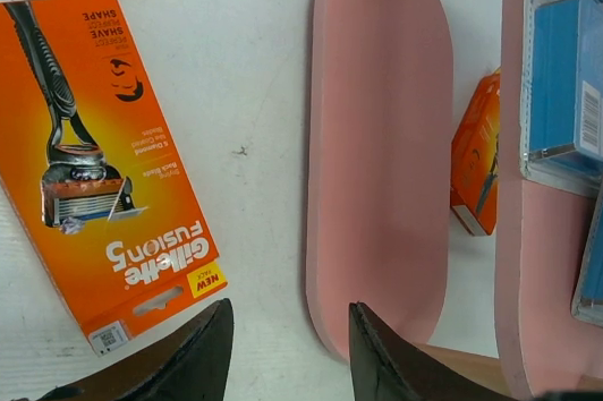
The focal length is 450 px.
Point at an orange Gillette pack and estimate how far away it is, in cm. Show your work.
Position in the image: (49, 77)
Edges: (6, 189), (164, 120)
Size in pixels = sqrt((164 - 6)**2 + (189 - 120)**2) = 172 px
True size ~ 9.8 cm
Depth = focal length * true size / size in pixels = 450 * 9.8 / 172 = 25.6 cm
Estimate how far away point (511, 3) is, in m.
0.232
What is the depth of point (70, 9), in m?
0.248
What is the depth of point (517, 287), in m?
0.234
